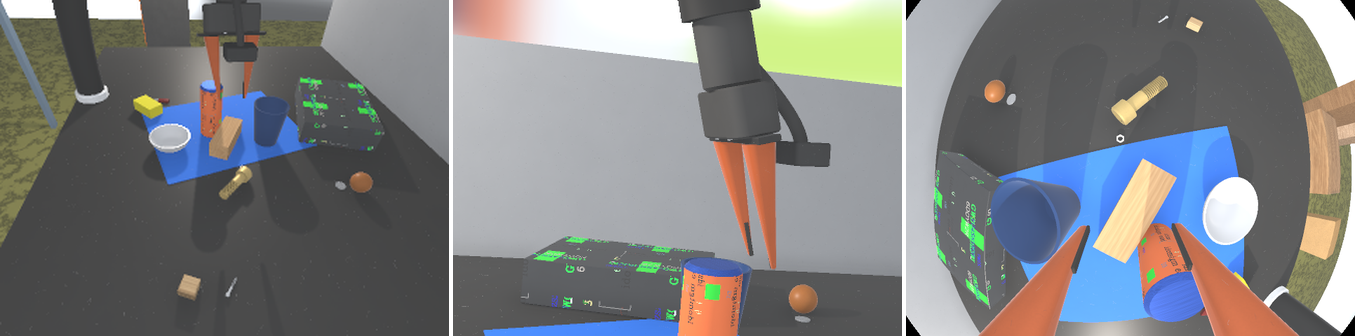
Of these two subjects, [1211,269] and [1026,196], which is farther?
[1026,196]

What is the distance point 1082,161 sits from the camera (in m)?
0.23

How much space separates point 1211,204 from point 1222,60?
0.27 m

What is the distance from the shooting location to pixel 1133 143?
228 mm

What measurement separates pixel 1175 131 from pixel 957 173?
13.73 inches

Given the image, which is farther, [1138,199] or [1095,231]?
[1095,231]

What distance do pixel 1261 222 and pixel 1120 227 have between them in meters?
0.25

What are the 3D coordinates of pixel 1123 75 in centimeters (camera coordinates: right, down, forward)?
(-1.0, -14.4, 23.4)

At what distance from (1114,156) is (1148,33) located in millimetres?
243

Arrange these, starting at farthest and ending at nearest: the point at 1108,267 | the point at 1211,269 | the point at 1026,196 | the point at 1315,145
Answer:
the point at 1315,145 → the point at 1108,267 → the point at 1026,196 → the point at 1211,269

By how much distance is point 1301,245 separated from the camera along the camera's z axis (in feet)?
2.04

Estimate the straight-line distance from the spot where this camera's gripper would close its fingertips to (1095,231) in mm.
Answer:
148

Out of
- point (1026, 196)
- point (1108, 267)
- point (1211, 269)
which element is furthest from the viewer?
point (1108, 267)

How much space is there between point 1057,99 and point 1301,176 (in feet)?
1.65

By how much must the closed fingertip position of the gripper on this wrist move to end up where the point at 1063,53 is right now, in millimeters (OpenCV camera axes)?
(-123, -242, 142)

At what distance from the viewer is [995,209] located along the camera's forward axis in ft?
0.41

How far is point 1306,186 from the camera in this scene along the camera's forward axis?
22.7 cm

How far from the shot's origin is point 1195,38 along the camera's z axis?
23.9 cm

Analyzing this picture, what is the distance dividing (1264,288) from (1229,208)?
253 mm

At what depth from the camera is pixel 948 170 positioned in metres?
0.16

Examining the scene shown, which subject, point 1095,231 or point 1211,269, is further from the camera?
point 1095,231

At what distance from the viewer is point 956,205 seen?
16.0 centimetres

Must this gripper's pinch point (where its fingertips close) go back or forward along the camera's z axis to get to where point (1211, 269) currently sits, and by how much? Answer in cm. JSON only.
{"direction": "back", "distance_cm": 4.4}

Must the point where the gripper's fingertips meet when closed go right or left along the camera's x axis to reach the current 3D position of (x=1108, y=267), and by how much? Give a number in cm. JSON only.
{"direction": "left", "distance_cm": 3.3}

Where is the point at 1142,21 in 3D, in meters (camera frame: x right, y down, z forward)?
(0.024, -0.291, 0.240)

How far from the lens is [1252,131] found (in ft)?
0.76

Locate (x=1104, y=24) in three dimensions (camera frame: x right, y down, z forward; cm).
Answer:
(-5.0, -28.3, 24.0)
